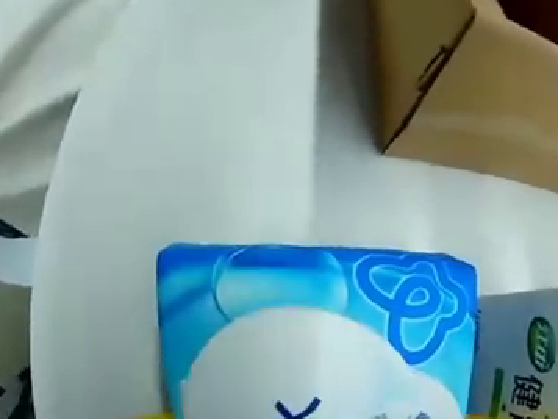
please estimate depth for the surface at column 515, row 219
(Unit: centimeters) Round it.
Close to 15 cm.
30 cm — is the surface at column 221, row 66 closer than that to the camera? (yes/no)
yes
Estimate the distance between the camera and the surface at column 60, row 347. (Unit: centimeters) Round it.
It's about 13 cm away.
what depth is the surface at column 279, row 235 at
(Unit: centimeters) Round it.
Maybe 14 cm.
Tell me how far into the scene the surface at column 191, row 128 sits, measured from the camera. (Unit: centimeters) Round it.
It's roughly 16 cm from the lens.
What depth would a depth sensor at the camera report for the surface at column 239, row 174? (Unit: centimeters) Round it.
I'd estimate 15 cm.
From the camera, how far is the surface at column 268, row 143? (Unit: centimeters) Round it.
Its depth is about 16 cm.
